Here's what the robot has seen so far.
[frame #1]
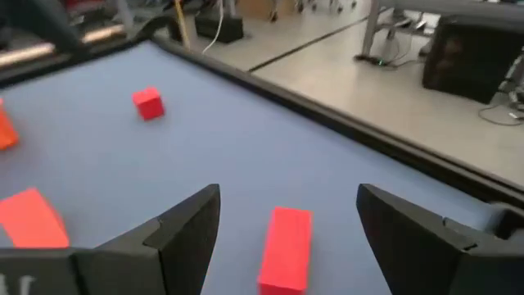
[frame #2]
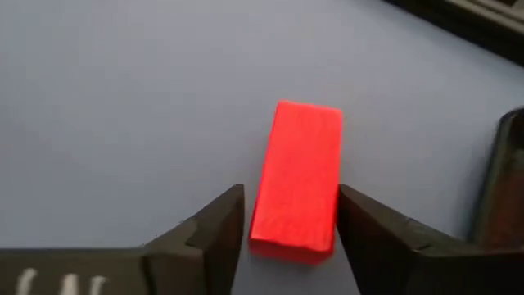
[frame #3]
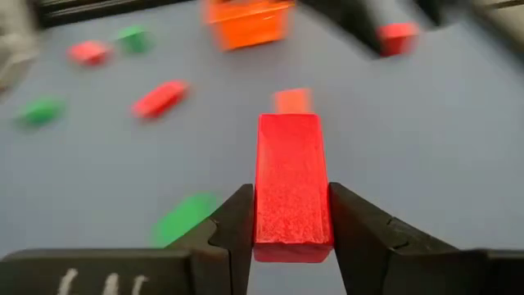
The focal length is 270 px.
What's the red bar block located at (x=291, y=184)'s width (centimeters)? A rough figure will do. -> Probably around 3 cm.
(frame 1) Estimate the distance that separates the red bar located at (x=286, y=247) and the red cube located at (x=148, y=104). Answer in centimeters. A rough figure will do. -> About 26 cm, straight-line.
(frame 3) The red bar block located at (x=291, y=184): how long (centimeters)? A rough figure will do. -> It's 6 cm long.
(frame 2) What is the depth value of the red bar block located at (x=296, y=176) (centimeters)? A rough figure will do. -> 10 cm.
